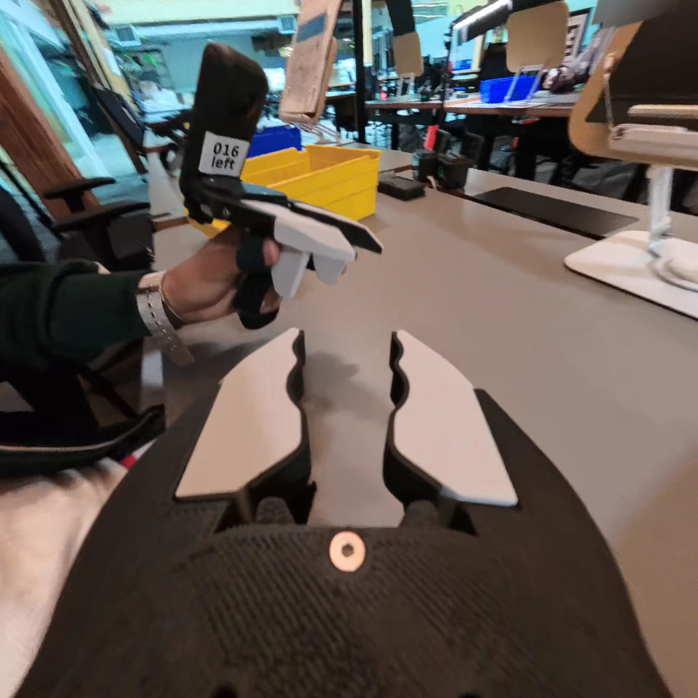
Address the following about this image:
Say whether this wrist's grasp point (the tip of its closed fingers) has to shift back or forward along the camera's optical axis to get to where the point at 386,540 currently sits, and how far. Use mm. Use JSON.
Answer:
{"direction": "back", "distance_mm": 93}

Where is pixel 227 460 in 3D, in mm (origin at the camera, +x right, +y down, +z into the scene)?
(-29, 27, 70)

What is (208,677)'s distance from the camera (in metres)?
0.038

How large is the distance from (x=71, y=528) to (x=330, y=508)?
173 millimetres

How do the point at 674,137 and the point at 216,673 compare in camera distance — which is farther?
the point at 674,137

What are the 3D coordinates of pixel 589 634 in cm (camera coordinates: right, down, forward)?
(3.7, 4.4, 4.5)

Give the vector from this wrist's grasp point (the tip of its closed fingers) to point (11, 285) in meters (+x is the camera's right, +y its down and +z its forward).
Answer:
(-0.303, -0.050, 0.117)

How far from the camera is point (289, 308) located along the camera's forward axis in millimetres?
362

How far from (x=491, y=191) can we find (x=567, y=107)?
1.335 m

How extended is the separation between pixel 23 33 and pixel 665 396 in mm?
7639

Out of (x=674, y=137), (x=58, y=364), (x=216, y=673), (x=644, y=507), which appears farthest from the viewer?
(x=58, y=364)

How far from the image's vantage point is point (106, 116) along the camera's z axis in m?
4.742

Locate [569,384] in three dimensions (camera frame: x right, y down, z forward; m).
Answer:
(0.184, 0.030, 0.245)

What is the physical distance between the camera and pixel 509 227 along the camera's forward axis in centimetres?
47.8

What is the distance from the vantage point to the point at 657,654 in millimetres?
133

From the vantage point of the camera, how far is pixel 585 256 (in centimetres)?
38.2

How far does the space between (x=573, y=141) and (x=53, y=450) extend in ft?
1.879

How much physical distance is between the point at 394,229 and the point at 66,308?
17.70 inches

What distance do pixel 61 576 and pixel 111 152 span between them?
23.098ft

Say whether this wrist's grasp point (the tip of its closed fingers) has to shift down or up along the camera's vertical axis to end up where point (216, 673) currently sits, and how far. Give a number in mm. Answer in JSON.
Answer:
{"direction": "down", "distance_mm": 49}

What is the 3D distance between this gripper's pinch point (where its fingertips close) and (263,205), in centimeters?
13.7

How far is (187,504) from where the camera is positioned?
0.200ft

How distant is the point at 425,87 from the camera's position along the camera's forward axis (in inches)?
97.50

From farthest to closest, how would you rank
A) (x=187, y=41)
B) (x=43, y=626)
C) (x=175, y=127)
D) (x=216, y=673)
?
1. (x=187, y=41)
2. (x=175, y=127)
3. (x=43, y=626)
4. (x=216, y=673)

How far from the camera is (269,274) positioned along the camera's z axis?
0.738ft

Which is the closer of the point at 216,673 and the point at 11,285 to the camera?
the point at 216,673

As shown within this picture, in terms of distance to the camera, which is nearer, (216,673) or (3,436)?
(216,673)
